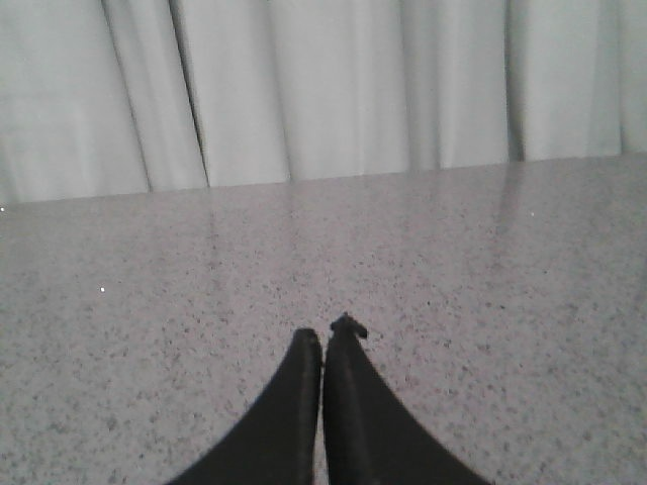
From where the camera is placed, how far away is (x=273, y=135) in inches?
23.89

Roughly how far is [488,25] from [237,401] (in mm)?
524

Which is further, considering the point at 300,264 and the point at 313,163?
the point at 313,163

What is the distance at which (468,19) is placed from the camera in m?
0.580

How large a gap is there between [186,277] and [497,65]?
45.3 cm

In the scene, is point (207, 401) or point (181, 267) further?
point (181, 267)

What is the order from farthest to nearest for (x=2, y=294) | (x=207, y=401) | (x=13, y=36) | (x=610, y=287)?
(x=13, y=36) → (x=2, y=294) → (x=610, y=287) → (x=207, y=401)

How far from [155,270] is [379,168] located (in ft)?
1.069

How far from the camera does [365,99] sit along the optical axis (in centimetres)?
59.1

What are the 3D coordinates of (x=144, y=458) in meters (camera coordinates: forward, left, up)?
(0.221, 0.079, -0.103)

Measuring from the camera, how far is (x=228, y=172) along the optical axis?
0.622 m

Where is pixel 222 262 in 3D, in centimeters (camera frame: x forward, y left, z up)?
(42.0, 8.5, -3.4)

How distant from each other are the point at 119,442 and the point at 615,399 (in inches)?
9.06

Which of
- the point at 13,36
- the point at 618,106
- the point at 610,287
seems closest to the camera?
the point at 610,287

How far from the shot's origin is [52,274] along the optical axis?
1.393 feet

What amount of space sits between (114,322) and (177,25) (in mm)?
377

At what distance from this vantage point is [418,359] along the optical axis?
10.74 inches

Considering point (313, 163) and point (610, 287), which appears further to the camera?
point (313, 163)

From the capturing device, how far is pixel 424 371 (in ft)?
0.863

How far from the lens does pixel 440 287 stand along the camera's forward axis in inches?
13.75

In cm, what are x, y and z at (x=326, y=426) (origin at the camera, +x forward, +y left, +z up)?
(10.4, 0.0, -4.2)

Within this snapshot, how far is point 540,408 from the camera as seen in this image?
23.2 cm

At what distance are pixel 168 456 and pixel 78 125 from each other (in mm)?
474
